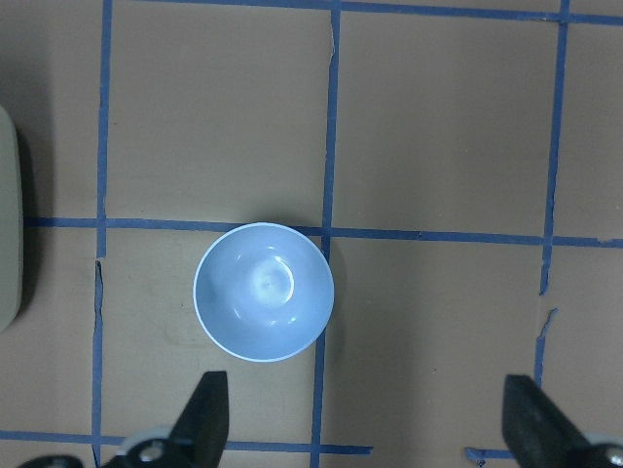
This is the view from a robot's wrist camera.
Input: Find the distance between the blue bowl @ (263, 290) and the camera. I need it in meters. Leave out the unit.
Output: 0.489
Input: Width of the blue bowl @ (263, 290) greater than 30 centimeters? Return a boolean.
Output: false
